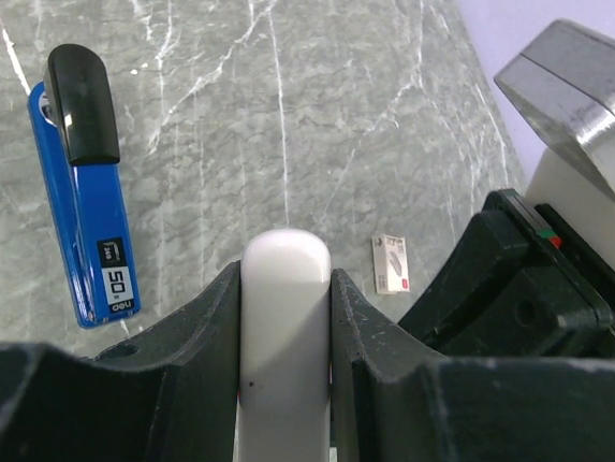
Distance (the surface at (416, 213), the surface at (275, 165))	178 mm
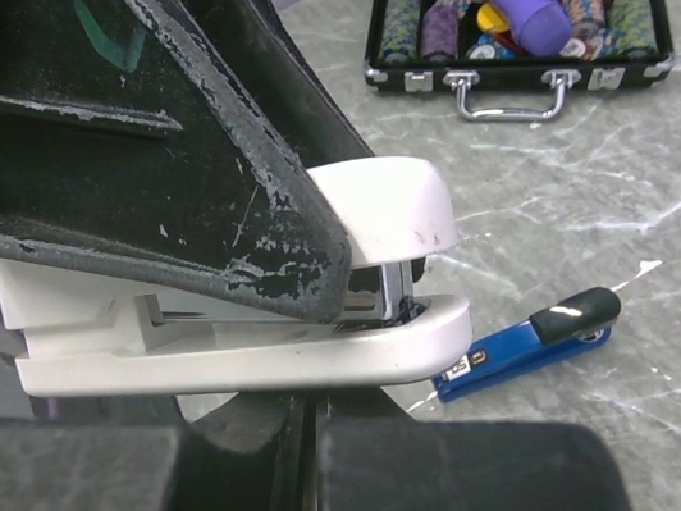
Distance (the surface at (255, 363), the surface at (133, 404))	411 mm
